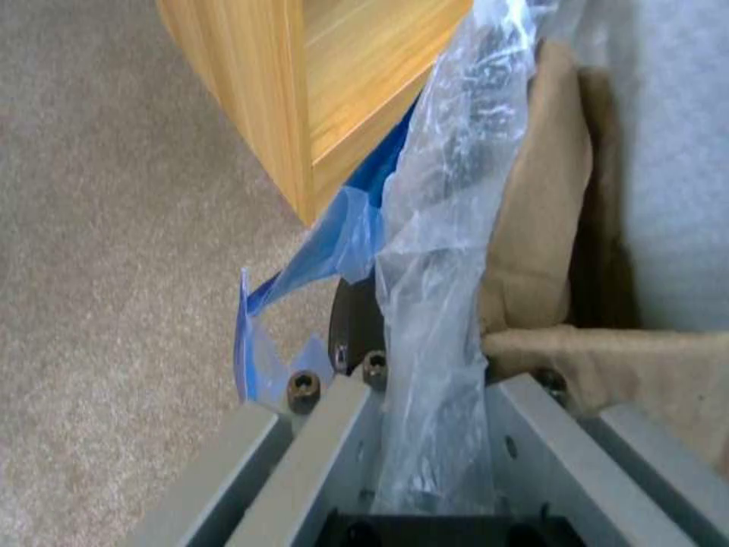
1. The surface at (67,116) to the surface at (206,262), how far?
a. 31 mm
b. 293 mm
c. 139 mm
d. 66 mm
b
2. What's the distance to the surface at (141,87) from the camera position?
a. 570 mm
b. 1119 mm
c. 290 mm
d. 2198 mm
a
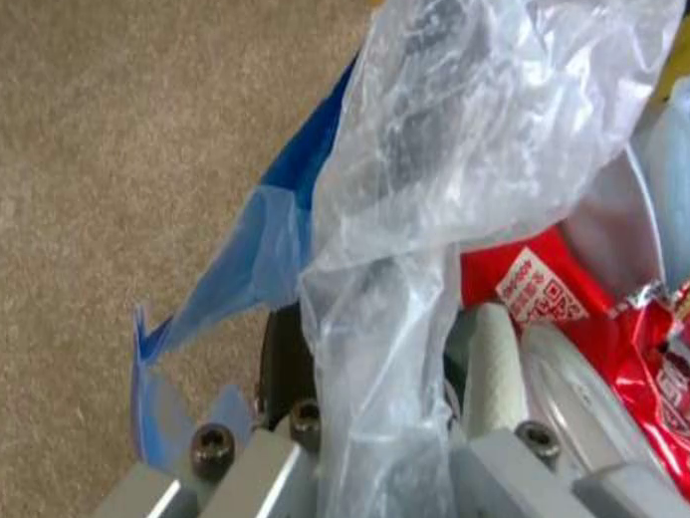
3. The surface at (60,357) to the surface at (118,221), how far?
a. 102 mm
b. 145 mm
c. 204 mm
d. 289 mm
a
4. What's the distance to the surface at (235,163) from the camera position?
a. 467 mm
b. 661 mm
a
